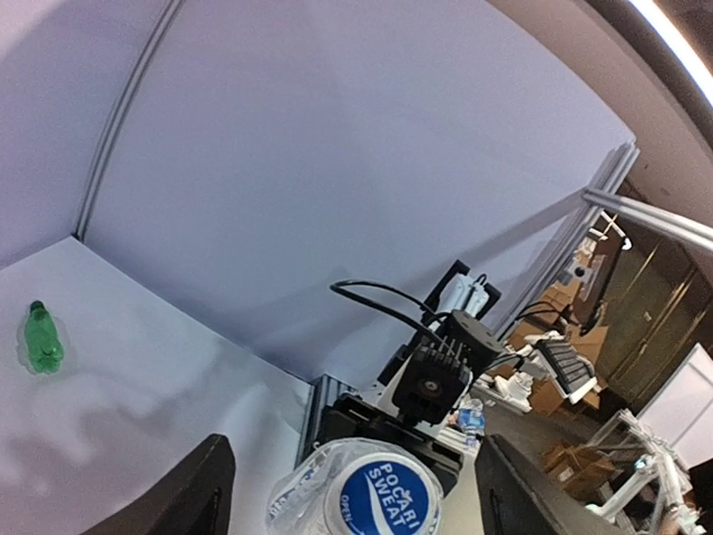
the blue-white label at [384, 495] left-right offset from the gripper axis ... right 0.008 meters
wrist-cam vertical offset from the gripper axis to the blue-white label at [384, 495] ... down 0.005 meters
